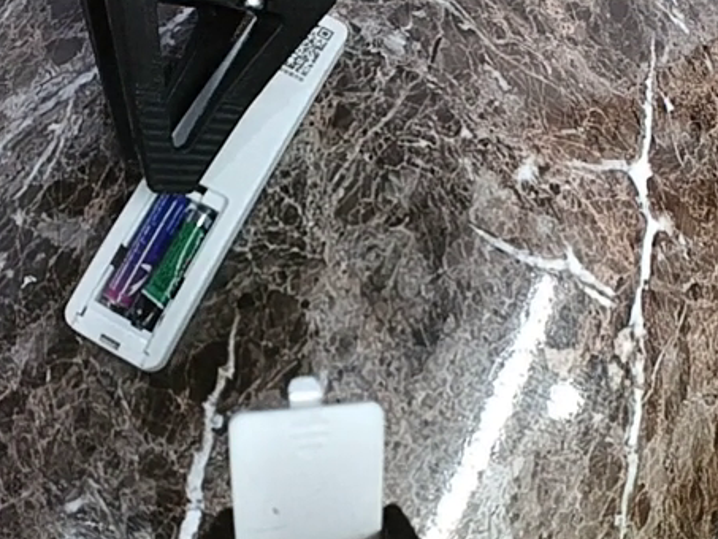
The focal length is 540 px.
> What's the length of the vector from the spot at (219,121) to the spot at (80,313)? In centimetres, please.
7.9 cm
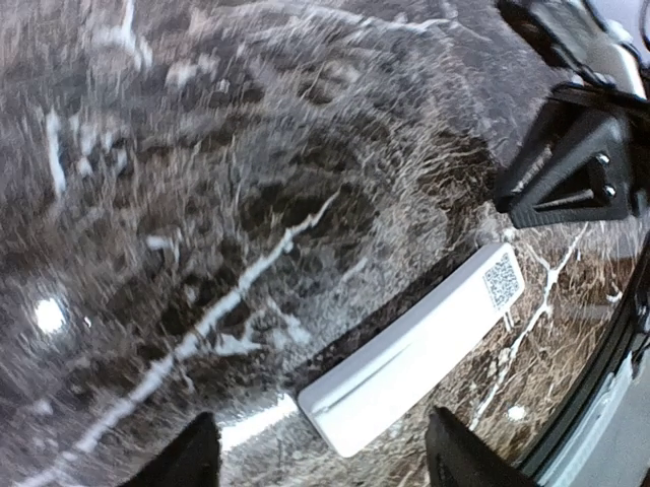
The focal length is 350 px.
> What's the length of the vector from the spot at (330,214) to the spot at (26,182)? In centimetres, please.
14.5 cm
